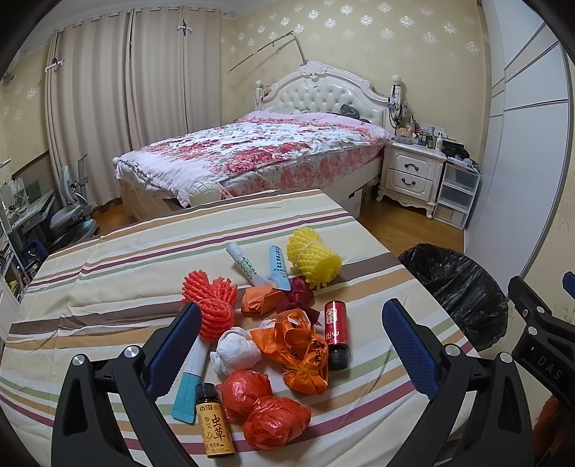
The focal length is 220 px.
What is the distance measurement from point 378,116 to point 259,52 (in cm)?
193.2

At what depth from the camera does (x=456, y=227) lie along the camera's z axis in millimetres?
1525

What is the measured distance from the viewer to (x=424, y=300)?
0.235 m

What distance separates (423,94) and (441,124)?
33.5 centimetres

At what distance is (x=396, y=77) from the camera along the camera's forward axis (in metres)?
1.534

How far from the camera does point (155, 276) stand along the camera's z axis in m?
0.288

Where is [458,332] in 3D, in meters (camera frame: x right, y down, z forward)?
(0.202, 0.115, 0.187)

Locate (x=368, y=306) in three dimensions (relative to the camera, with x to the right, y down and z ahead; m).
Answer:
(0.094, 0.085, 0.238)

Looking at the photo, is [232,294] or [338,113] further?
[338,113]

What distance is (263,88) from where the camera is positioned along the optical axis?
2583 mm

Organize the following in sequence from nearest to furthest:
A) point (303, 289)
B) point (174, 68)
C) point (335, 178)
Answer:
point (303, 289) < point (335, 178) < point (174, 68)

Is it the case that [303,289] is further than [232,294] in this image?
Yes

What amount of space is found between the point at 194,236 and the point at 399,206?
1.872 m

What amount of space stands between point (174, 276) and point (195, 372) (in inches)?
6.18

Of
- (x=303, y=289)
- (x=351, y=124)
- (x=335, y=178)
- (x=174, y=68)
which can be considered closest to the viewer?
(x=303, y=289)

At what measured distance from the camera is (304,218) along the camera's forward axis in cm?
40.4

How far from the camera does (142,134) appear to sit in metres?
2.122

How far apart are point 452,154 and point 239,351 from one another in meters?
1.961

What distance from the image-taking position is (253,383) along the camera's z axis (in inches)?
5.83

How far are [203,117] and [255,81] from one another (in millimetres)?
894

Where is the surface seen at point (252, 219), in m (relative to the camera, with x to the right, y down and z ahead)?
(-0.065, -0.027, 0.413)

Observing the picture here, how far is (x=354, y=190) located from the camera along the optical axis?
148.2cm

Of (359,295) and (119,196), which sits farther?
(119,196)
